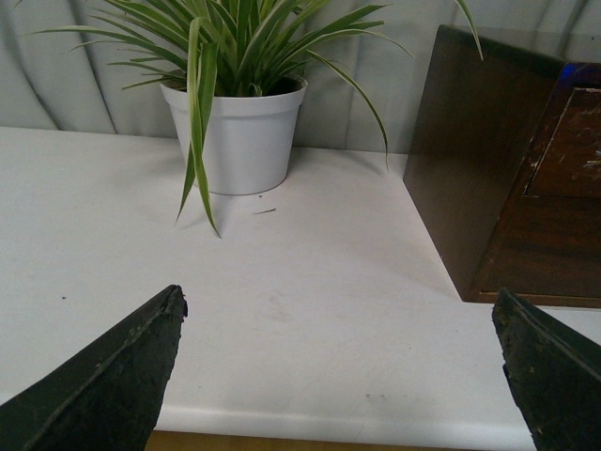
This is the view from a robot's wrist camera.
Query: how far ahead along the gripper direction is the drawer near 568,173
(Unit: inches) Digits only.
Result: 7.1
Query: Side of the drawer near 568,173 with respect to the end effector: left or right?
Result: right
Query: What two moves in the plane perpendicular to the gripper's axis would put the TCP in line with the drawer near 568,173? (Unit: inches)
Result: 7.5 to the right and 1.3 down
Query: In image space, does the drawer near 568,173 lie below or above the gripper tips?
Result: above
